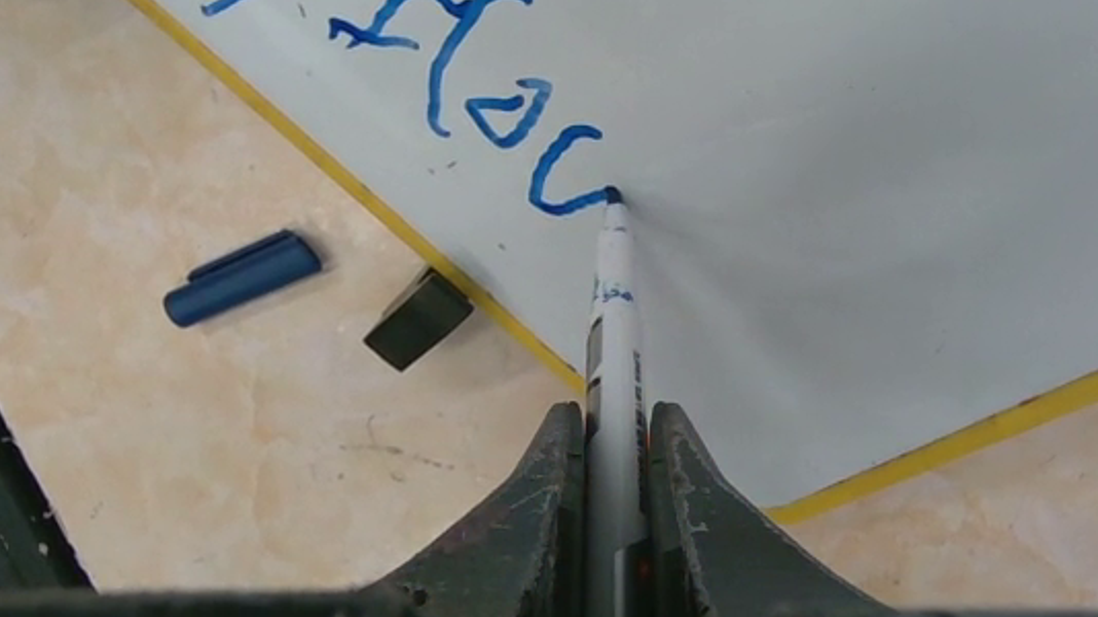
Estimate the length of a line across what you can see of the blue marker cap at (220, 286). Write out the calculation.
True span ≈ 4.4 cm
Edge pixels: (165, 311), (312, 246)
Span in pixels = √((312 − 165)² + (311 − 246)²) = 161 px
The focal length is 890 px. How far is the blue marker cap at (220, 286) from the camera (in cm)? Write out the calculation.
Depth = focal length × true span ÷ span in pixels = 890 × 4.4 ÷ 161 = 24.3 cm
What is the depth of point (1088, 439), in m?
0.266
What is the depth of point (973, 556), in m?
0.268
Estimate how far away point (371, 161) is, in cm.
21.0
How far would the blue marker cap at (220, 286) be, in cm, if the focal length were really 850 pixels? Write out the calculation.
Depth = focal length × true span ÷ span in pixels = 850 × 4.4 ÷ 161 = 23.2 cm
